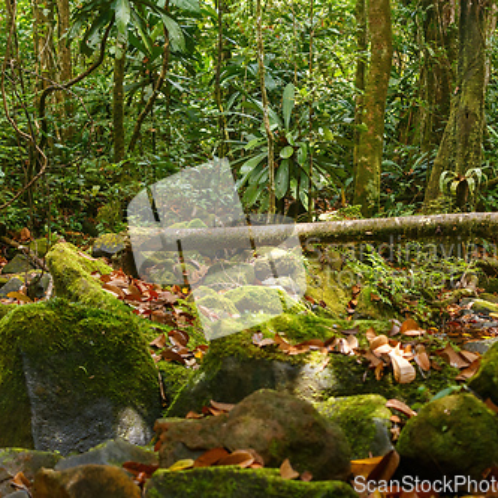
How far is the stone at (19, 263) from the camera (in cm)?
636.1
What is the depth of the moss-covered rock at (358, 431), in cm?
205.4
